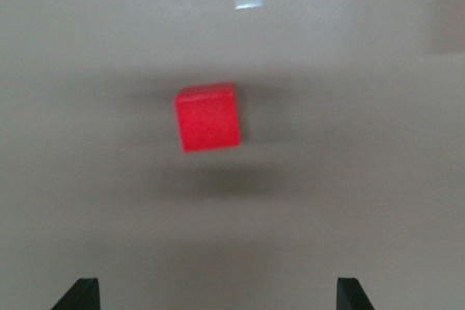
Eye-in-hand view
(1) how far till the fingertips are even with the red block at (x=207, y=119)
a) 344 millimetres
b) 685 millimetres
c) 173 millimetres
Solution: c)
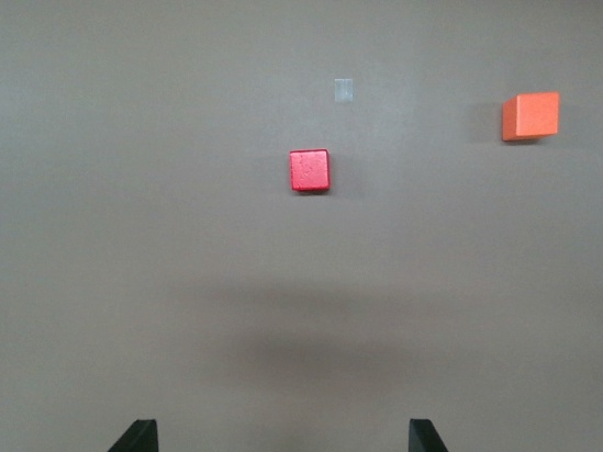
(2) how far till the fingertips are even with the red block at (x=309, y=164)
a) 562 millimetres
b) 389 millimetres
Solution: b)
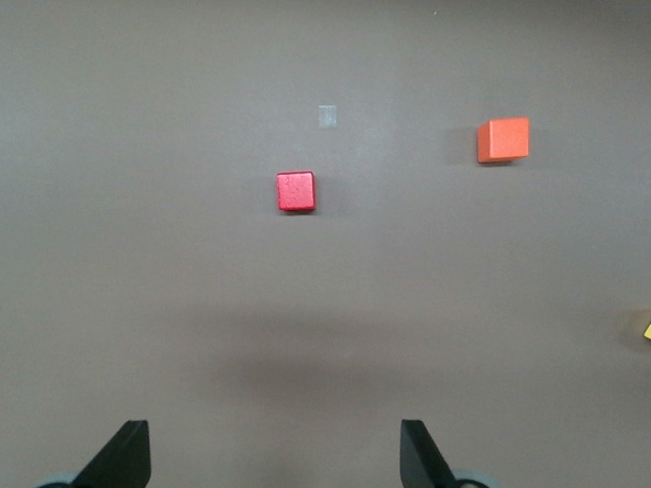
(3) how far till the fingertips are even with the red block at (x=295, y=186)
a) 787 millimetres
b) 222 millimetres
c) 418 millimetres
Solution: c)
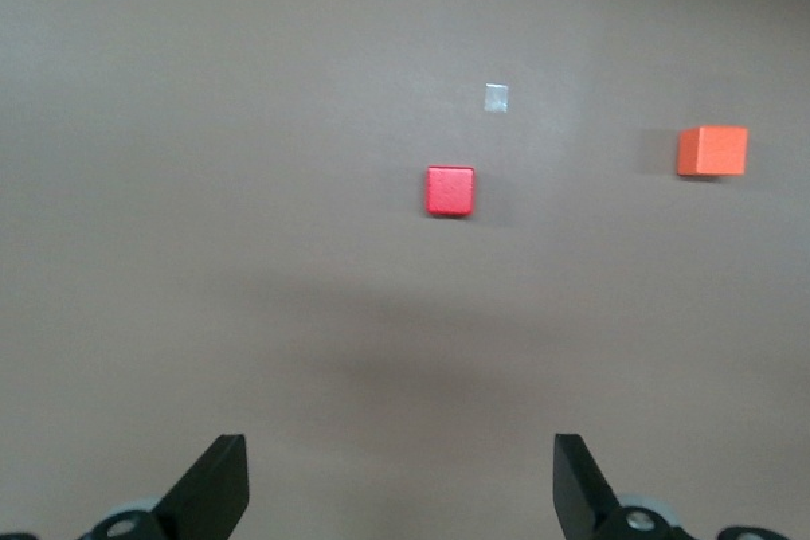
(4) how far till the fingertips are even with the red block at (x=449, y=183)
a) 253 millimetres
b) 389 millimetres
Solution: b)
